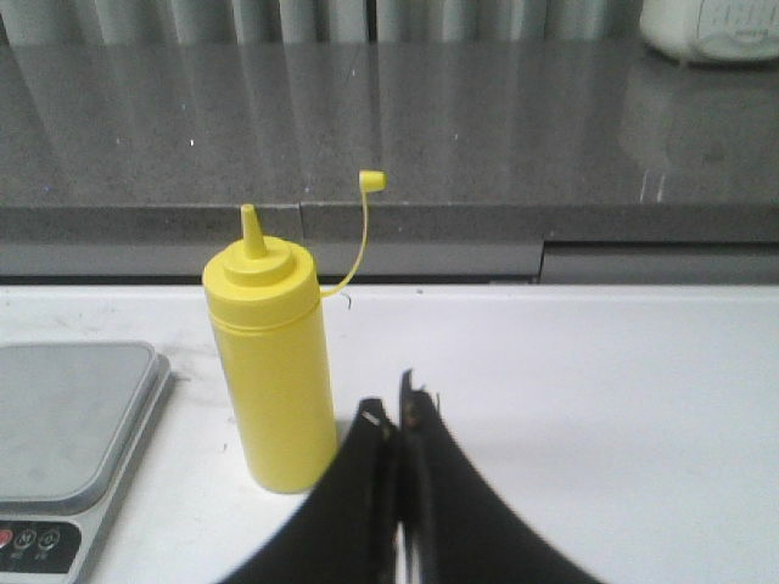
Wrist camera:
**Question:** From the wrist camera's view, on which side of the gripper, right or left, could another object sit without sharing the bottle located at x=263, y=295's side?
**Answer:** Right.

**Question:** After a vertical flip (top swapped with bottom), which half of the image would the bottle located at x=263, y=295 be in, right or left?
**Answer:** Left.

